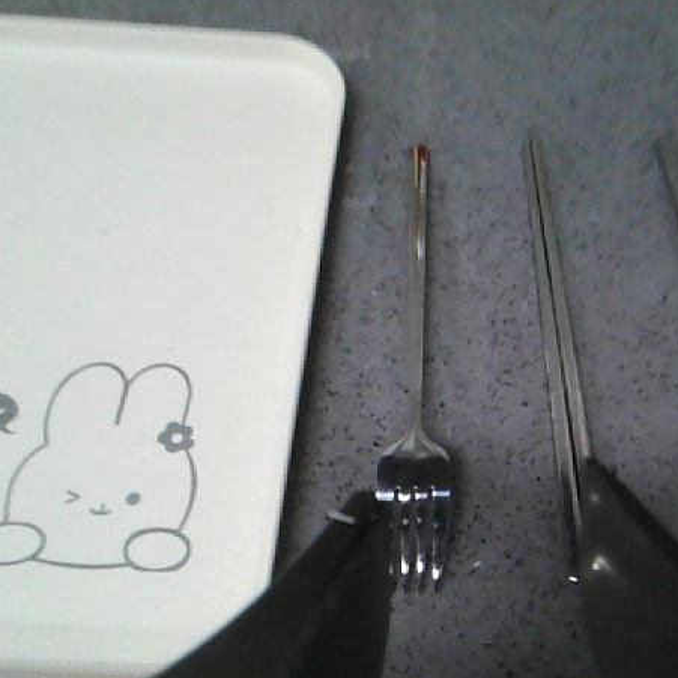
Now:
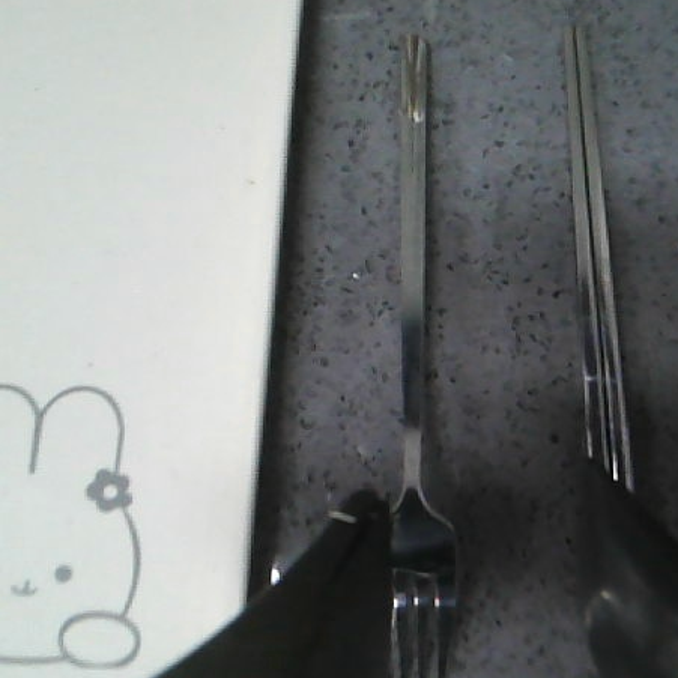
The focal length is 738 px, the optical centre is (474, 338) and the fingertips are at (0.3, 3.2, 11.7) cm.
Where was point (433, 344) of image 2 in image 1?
[430, 338]
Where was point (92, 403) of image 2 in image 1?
[169, 375]
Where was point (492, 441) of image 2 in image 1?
[476, 405]
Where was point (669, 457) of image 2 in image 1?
[615, 417]
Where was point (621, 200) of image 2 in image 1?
[569, 245]
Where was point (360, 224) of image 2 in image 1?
[377, 259]
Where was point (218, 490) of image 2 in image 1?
[262, 437]
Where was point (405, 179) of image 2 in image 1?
[411, 230]
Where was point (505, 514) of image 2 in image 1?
[488, 459]
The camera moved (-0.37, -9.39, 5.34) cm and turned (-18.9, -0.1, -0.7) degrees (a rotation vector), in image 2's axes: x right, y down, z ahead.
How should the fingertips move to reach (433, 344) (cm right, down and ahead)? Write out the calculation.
Same point in image 1: (430, 338)
Lens distortion: small
With the camera's turn undone = (430, 338) rotated by (18.9, 0.1, 0.7) degrees = (430, 85)
Shift in y = 85 - 344 = -259 px
Pixels from centre = 85 - 338 = -253 px
Depth = (focal length * move down - pixels from centre * move ahead) / shift = (738 * (-9.39) - (-253) * 5.34) / (-259) = (-6929.82 - (-1351.02)) / (-259) = -5578.8 / (-259) = 21.5 cm
Right of the camera = (x - centre x) * depth / focal length = (433 - 474) * 21.5 / 738 = -1.2 cm
Down from the camera = (y - centre y) * depth / focal length = (344 - 338) * 21.5 / 738 = 0.2 cm
From the fingertips = (right, down, depth) - fingertips = (-1.2, 0.2, 21.5) - (0.3, 3.2, 11.7) = (-1.5, -3.0, 9.8) cm
Between the fingers? no
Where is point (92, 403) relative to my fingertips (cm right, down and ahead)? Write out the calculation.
Same point in image 1: (169, 375)
Lens distortion: small
With the camera's turn undone = (169, 375) rotated by (18.9, 0.1, 0.7) degrees = (159, 122)
Shift in y = 122 - 403 = -281 px
Pixels from centre = 122 - 338 = -216 px
Depth = (focal length * move down - pixels from centre * move ahead) / shift = (738 * (-9.39) - (-216) * 5.34) / (-281) = (-6929.82 - (-1153.44)) / (-281) = -5776.38 / (-281) = 20.6 cm
Right of the camera = (x - centre x) * depth / focal length = (92 - 474) * 20.6 / 738 = -10.7 cm
Down from the camera = (y - centre y) * depth / focal length = (403 - 338) * 20.6 / 738 = 1.8 cm
From the fingertips = (right, down, depth) - fingertips = (-10.7, 1.8, 20.6) - (0.3, 3.2, 11.7) = (-11.0, -1.4, 8.9) cm
Between the fingers? no
